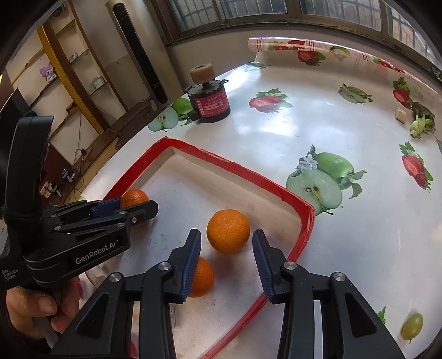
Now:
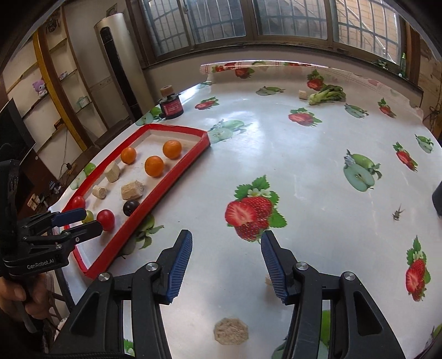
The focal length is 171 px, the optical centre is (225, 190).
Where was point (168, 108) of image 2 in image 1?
[205, 106]
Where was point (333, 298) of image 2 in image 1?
on the gripper
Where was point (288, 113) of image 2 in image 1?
[399, 152]
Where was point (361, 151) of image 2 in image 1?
out of view
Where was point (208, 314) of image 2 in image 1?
out of view
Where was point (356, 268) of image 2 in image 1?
out of view
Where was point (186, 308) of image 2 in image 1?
out of view
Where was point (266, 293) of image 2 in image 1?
out of view
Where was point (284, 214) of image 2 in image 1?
out of view
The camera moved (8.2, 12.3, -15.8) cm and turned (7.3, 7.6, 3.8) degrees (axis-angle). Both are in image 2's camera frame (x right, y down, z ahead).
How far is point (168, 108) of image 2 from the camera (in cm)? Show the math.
Match in image 1: (205, 106)
Lens distortion: too large to triangulate
Estimated depth ~ 39.5 cm
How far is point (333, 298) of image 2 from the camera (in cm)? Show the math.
Match in image 1: it moves with the camera, so can't triangulate
Estimated depth ~ 6.0 cm
